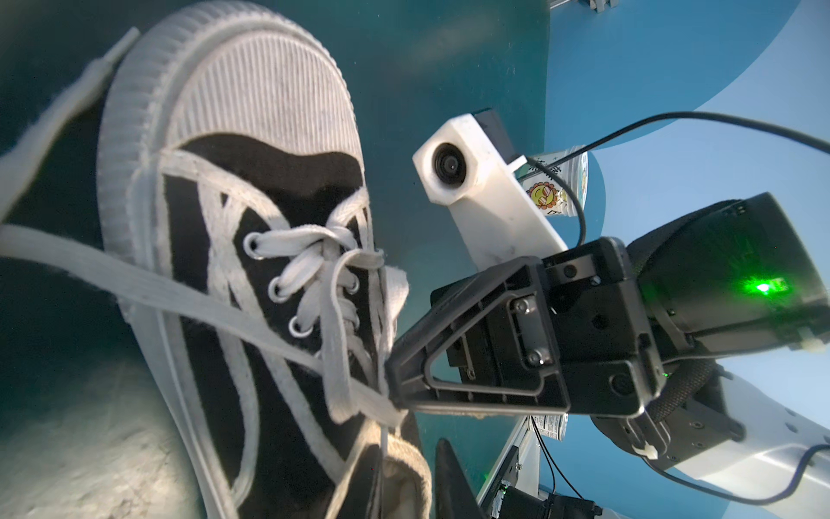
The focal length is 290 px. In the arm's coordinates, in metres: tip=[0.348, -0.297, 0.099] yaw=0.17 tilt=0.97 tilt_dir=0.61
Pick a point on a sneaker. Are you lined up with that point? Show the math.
Sneaker: at (246, 274)
Where the gripper would land, going straight down: (268, 381)
Offset right in the picture ≈ -0.027 m
Offset up in the picture ≈ 0.053 m
Picture right, in the arm's axes = (cos(yaw), sin(yaw)) = (cos(0.17), sin(0.17)) = (0.986, 0.169)
Picture up, in the arm's axes = (-sin(yaw), cos(yaw)) = (-0.169, 0.986)
Move = offset right × picture right + offset up × picture up = -0.027 × (0.986, 0.169) + 0.053 × (-0.169, 0.986) = (-0.036, 0.048) m
Goal = tip + move = (0.348, -0.297) + (-0.036, 0.048) = (0.312, -0.249) m
Length of the move = √((-0.036)² + 0.048²) = 0.060 m
Lined up (within 0.02 m)? 0.060 ≥ 0.02, so no
